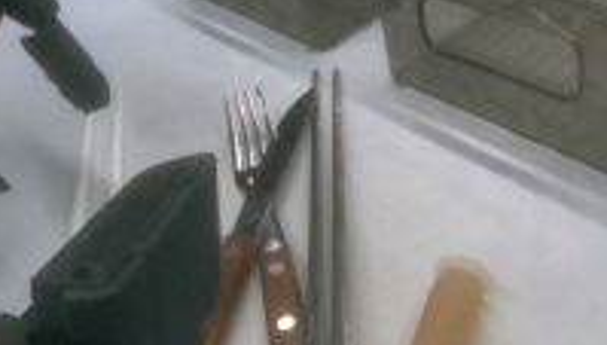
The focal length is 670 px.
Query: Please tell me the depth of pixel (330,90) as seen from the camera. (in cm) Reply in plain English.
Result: From the look of it, pixel (330,90) is 35.2 centimetres from the camera.
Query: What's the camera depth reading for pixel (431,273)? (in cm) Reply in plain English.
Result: The distance between the lens and pixel (431,273) is 24.6 centimetres.
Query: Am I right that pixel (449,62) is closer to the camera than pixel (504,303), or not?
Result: nope
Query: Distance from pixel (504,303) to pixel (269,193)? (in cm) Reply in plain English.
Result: The distance of pixel (269,193) from pixel (504,303) is about 11.1 centimetres.
